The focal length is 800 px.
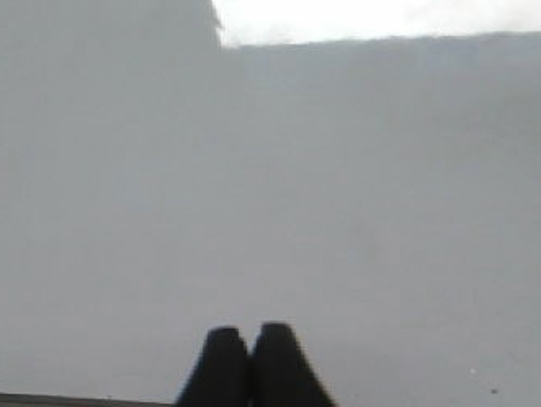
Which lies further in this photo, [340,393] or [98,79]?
[98,79]

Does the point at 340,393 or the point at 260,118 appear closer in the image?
the point at 340,393

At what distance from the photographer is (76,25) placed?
1.025 ft

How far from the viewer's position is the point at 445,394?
264 mm

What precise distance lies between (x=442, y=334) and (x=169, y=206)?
0.105 m

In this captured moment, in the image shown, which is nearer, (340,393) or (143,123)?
(340,393)

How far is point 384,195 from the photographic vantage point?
28.2 cm

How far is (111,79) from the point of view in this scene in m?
0.305

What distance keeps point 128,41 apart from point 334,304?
0.129 m

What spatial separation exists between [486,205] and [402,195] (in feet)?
0.092

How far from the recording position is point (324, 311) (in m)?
0.275

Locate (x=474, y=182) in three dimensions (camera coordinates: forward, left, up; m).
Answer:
(0.279, -0.071, 0.007)

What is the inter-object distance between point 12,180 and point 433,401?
0.171m

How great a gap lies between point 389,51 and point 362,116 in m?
0.027

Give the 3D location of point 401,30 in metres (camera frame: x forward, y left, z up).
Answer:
(0.295, -0.048, 0.064)

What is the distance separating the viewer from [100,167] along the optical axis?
0.297 meters

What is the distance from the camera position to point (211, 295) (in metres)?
0.281

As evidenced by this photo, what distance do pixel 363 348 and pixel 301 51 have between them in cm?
11.1

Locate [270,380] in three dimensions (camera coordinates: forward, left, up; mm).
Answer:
(95, 0, -21)

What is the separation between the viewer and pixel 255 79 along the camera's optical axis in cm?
29.8

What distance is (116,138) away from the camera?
0.299 m
